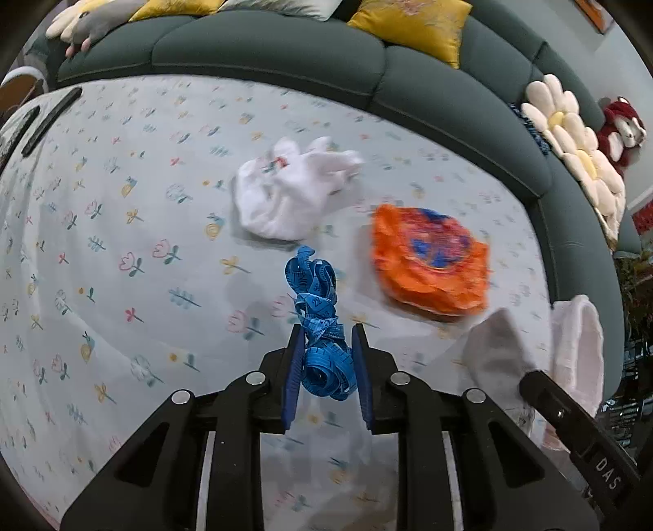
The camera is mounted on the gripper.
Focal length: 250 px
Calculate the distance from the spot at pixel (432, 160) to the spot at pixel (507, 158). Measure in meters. ~0.56 m
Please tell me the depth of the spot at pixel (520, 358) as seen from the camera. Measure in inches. ~5 in
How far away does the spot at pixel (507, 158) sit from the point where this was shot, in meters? ~0.58 m
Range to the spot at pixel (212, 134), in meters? ~0.20 m
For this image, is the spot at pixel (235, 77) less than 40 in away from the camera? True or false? True
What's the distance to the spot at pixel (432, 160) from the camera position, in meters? ~0.27 m
